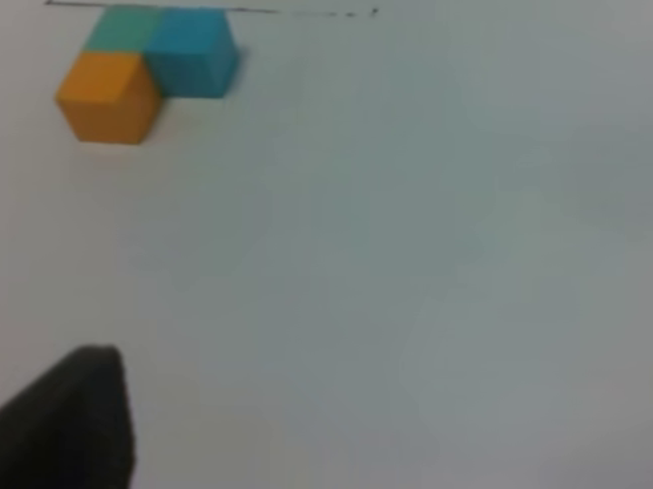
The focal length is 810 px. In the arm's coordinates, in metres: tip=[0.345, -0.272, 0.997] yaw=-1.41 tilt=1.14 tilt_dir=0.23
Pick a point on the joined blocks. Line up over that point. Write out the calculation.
Joined blocks: at (105, 97)
Going straight down, the gripper lands: below the picture
Offset right in the picture ~ -0.170 m
Offset up in the picture ~ 0.287 m
Picture right, in the arm's axes = (cos(yaw), sin(yaw)) = (cos(-1.41), sin(-1.41)) = (0.160, -0.987)
Picture up, in the arm's axes = (-sin(yaw), cos(yaw)) = (0.987, 0.160)
Move = offset right * picture right + offset up * picture up = -0.170 * (0.160, -0.987) + 0.287 * (0.987, 0.160) = (0.256, 0.214) m
New position = tip + move = (0.345, -0.272) + (0.256, 0.214) = (0.601, -0.058) m
Length of the move = sqrt(0.256**2 + 0.214**2) = 0.334 m
Already lined up (within 0.02 m)? 0.334 >= 0.02, so no
